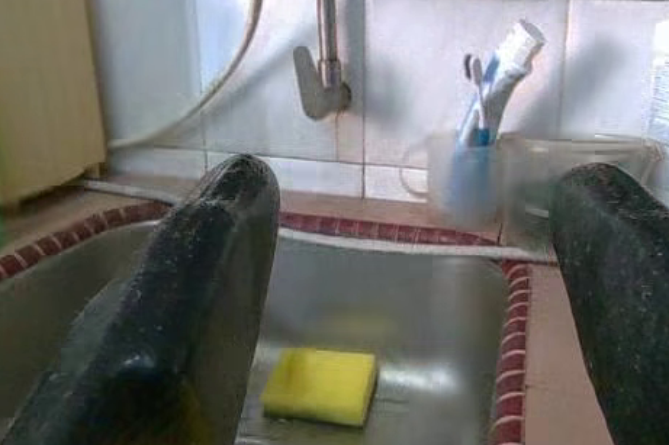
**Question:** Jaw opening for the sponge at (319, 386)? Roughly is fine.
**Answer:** 66 millimeters.

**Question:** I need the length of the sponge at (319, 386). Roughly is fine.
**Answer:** 97 millimeters.

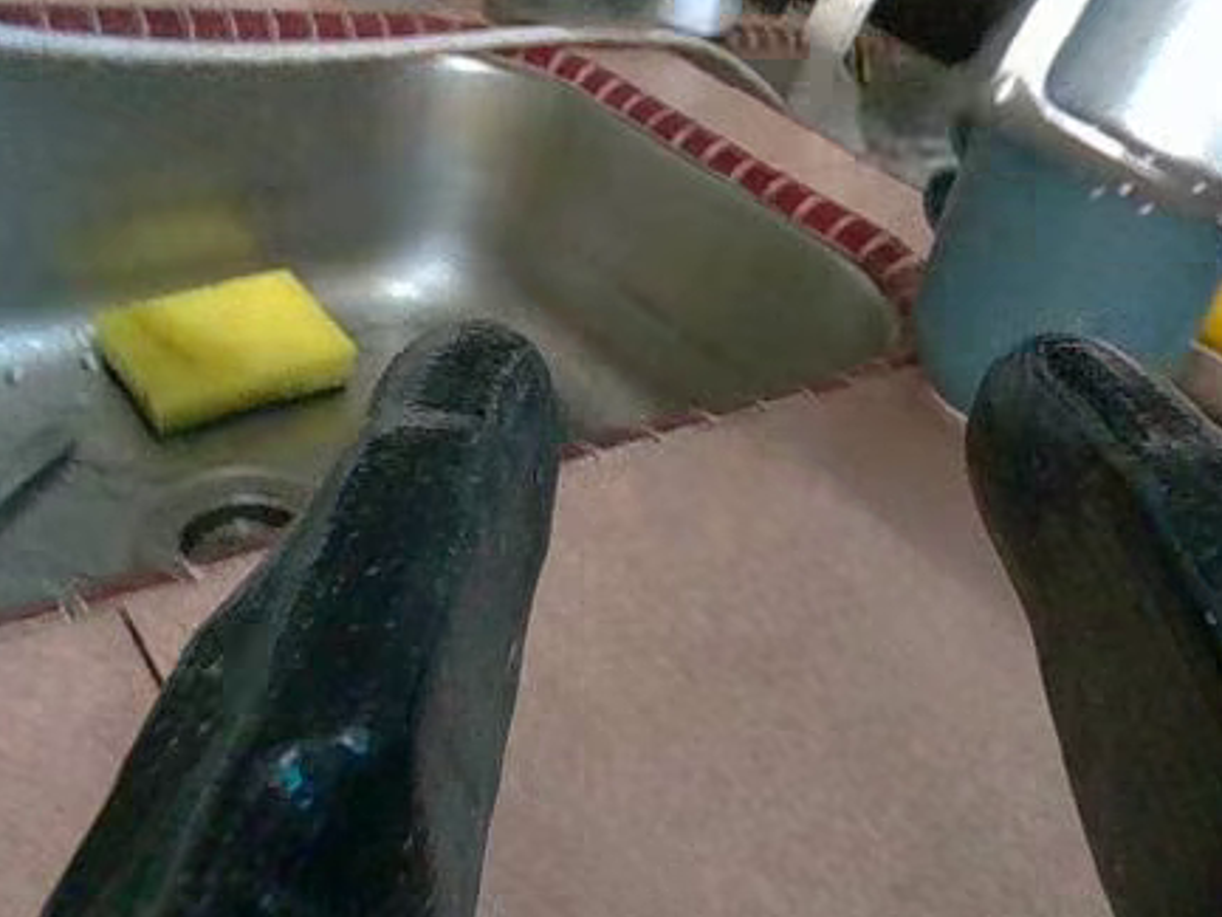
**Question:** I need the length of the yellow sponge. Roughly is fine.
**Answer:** 96 millimeters.

